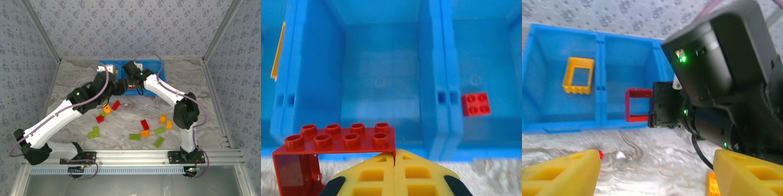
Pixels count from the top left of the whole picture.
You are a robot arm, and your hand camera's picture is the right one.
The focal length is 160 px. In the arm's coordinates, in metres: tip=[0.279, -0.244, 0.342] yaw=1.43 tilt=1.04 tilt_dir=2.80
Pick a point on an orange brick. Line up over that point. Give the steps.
Orange brick: at (711, 183)
Going straight down, the gripper lands at: (609, 186)
Gap right in the image ≈ 0.254 m
Gap up in the image ≈ 0.012 m
Image right, in the arm's axes = (cos(yaw), sin(yaw)) = (cos(1.43), sin(1.43)) = (0.140, 0.990)
Image up, in the arm's axes = (-sin(yaw), cos(yaw)) = (-0.990, 0.140)
Move = gap right × image right + gap up × image up = 0.254 × (0.140, 0.990) + 0.012 × (-0.990, 0.140) = (0.024, 0.253) m
Target = tip + move = (0.279, -0.244) + (0.024, 0.253) = (0.303, 0.009) m
Length of the move = √(0.024² + 0.253²) = 0.254 m
Lined up to begin with (within 0.02 m)? 0.254 ≥ 0.02, so no
